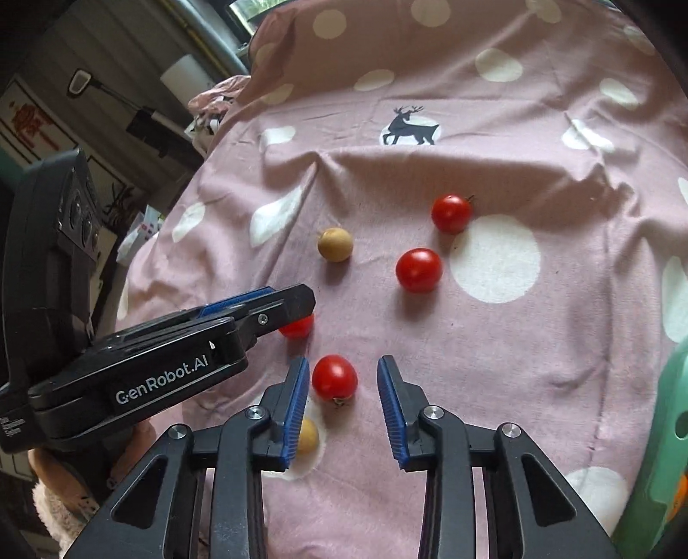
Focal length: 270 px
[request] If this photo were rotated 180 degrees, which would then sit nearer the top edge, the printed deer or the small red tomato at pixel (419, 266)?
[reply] The small red tomato.
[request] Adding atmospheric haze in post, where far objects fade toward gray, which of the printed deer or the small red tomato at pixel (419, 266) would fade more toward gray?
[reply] The printed deer.
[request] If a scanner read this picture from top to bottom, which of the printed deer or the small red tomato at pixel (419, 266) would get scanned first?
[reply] The printed deer.
